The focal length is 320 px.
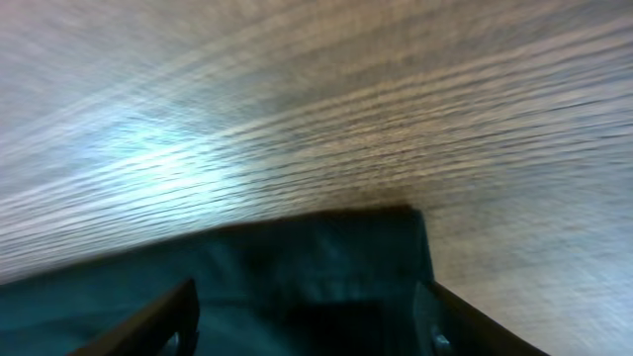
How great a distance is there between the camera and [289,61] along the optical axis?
9.9cm

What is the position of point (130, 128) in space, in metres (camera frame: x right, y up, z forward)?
(-0.068, 0.018, 0.119)

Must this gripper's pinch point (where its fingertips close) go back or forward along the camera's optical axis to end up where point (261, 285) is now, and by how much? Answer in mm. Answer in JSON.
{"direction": "forward", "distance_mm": 25}

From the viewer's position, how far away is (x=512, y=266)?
0.316 feet

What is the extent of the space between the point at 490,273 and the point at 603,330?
0.115 ft

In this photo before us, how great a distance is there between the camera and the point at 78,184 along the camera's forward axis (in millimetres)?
131

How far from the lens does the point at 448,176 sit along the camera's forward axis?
9.5 cm

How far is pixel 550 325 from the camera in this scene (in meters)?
0.097

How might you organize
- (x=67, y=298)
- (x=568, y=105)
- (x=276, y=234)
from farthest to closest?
(x=67, y=298)
(x=276, y=234)
(x=568, y=105)

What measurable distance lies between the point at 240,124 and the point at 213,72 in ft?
0.063

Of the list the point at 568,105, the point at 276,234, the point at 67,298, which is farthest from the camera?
the point at 67,298

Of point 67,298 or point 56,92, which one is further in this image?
point 67,298

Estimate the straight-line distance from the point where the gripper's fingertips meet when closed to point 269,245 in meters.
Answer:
0.028

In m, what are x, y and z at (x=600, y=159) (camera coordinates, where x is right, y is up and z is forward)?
(0.077, 0.005, 0.085)

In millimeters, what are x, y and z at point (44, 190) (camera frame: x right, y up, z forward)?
(-116, -6, 136)

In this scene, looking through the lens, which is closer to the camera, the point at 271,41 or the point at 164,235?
the point at 271,41

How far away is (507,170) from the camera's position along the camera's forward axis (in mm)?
91

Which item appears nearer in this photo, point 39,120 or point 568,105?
point 568,105

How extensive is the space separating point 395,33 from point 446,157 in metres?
0.039

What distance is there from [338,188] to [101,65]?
0.097m

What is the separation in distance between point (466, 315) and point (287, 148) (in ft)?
0.223

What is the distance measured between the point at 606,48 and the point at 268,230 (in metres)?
0.109

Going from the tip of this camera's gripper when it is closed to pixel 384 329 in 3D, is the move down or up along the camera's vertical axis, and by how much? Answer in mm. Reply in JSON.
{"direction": "down", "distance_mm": 18}

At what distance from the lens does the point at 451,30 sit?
8.7 cm

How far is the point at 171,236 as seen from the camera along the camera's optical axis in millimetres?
125

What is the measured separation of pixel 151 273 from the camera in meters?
0.131

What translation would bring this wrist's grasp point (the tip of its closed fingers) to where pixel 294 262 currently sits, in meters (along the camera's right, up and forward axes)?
(-0.007, 0.004, 0.019)
